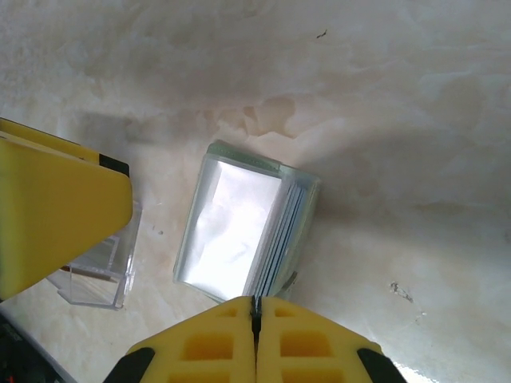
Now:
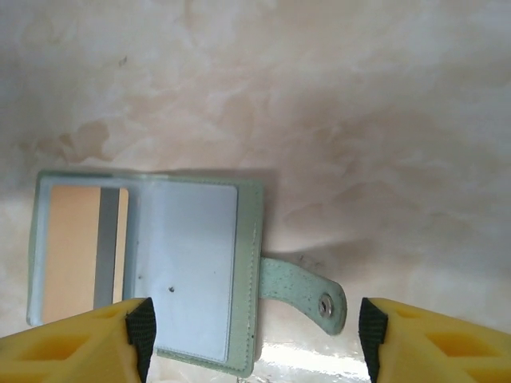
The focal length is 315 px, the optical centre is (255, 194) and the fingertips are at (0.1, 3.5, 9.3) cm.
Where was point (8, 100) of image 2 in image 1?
[199, 70]
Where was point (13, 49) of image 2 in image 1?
[212, 21]
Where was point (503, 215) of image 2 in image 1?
out of view
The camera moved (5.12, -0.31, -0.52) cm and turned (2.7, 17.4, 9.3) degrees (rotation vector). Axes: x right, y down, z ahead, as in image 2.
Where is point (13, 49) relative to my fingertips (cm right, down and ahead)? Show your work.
Same point in image 1: (212, 21)
Lens distortion: small
Corrected for the turn = (212, 21) rotated by (-2.7, -17.4, -9.3) degrees = (80, 41)
Disparity in x = 80 - 13 = 67 px
Pixels from centre = 80 - 255 = -175 px
Depth = (focal length · move right - pixels from centre · move ahead) / disparity = (315 · 5.12 - (-175) · (-0.52)) / 67 = (1612.8 - 91) / 67 = 1521.8 / 67 = 22.7 cm
Right of the camera ≈ -17.6 cm
Down from the camera ≈ -10.7 cm
From the fingertips = (right, down, depth) - fingertips = (-17.6, -10.7, 22.7) - (0.1, 3.5, 9.3) = (-17.7, -14.2, 13.4) cm
If I closed now, would that point be between the fingertips? no
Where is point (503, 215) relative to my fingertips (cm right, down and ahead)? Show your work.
Same point in image 1: out of view, so can't triangulate
Depth ≈ 14.4 cm
Right of the camera ≈ 11.5 cm
Down from the camera ≈ 1.0 cm
From the fingertips = (right, down, depth) - fingertips = (11.5, 1.0, 14.4) - (0.1, 3.5, 9.3) = (11.4, -2.5, 5.1) cm
If I closed now, would that point be between the fingertips? no
